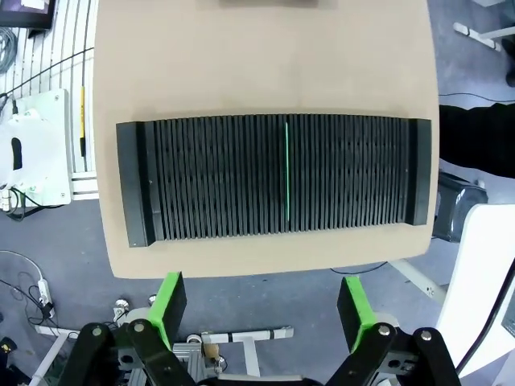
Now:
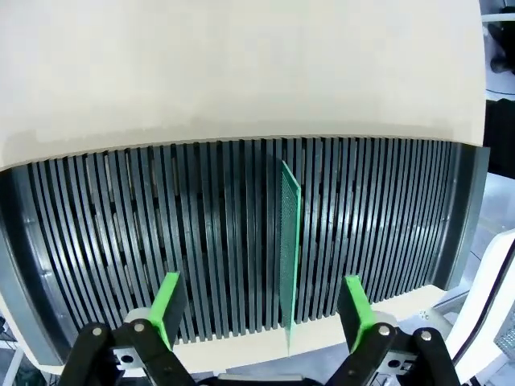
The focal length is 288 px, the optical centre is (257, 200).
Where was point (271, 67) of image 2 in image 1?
[281, 80]
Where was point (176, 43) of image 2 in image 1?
[233, 67]
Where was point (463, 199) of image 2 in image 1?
[413, 159]
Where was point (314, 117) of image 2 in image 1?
[305, 106]
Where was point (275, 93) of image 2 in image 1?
[284, 94]
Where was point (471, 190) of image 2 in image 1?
[418, 151]
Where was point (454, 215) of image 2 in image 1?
[410, 169]
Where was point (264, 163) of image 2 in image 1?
[276, 127]
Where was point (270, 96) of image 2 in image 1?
[281, 95]
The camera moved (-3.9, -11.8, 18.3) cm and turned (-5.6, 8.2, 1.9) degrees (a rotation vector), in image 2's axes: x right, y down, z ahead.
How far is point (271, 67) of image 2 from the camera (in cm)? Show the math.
In image 1: (281, 80)
Lens distortion: too large to triangulate
Depth ≈ 21.0 cm
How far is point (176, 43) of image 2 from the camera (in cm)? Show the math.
In image 1: (233, 67)
Lens distortion: too large to triangulate
Depth ≈ 18.5 cm
